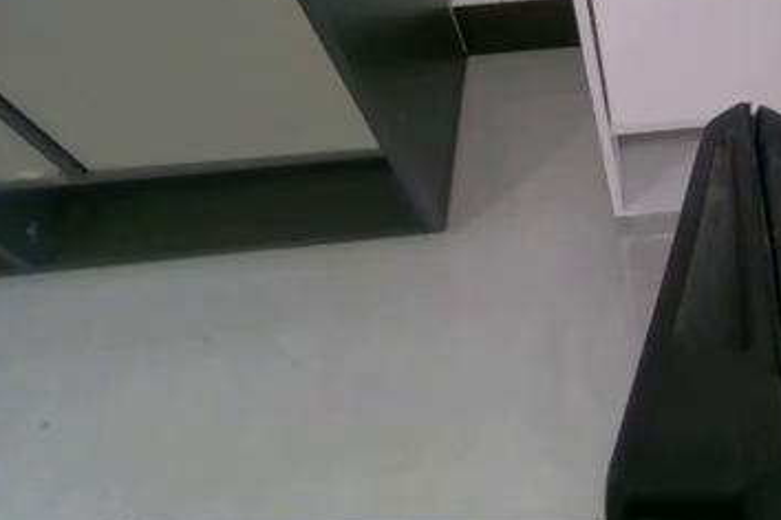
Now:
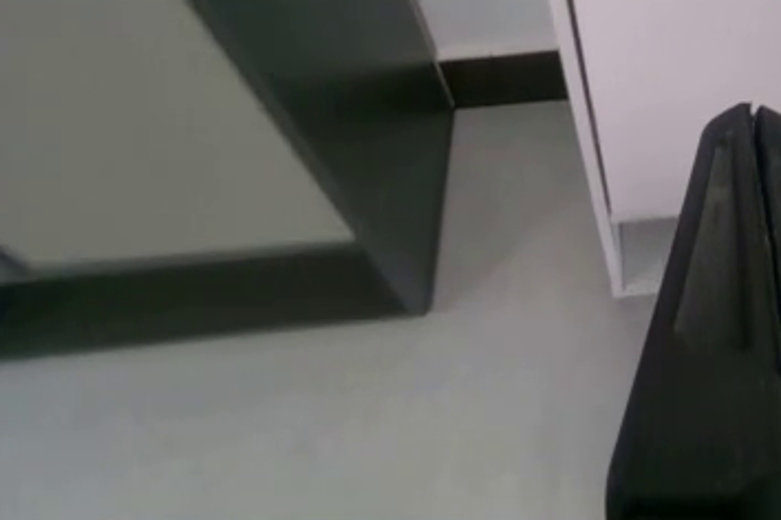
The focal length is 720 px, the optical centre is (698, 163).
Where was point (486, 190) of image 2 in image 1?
[498, 128]
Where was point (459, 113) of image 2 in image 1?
[472, 59]
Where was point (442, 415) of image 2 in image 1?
[458, 320]
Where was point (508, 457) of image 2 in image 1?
[519, 355]
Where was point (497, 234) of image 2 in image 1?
[508, 166]
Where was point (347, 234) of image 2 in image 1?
[374, 146]
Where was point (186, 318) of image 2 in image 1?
[225, 235]
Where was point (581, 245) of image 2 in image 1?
[585, 175]
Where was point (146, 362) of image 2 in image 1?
[189, 276]
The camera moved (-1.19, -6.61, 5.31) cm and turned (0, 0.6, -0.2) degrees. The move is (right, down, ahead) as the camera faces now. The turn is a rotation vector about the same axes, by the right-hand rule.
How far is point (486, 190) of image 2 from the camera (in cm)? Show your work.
Match in image 1: (498, 128)
Lens distortion: small
Corrected for the turn = (498, 128) rotated by (0, -0.6, 0.2) degrees = (490, 127)
Disparity in y = 127 − 190 = -63 px
Pixels from centre = 127 − 163 = -36 px
Depth = (focal length × move down − pixels from centre × move ahead) / disparity = (720 × (-6.61) − (-36) × 5.31) / (-63) = (-4759.2 − (-191.16)) / (-63) = -4568.04 / (-63) = 72.5 cm
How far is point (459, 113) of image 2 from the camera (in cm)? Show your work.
Match in image 1: (472, 59)
Lens distortion: small
Corrected for the turn = (472, 59) rotated by (0, -0.6, 0.2) degrees = (464, 58)
Disparity in y = 58 − 113 = -55 px
Pixels from centre = 58 − 163 = -105 px
Depth = (focal length × move down − pixels from centre × move ahead) / disparity = (720 × (-6.61) − (-105) × 5.31) / (-55) = (-4759.2 − (-557.55)) / (-55) = -4201.65 / (-55) = 76.4 cm
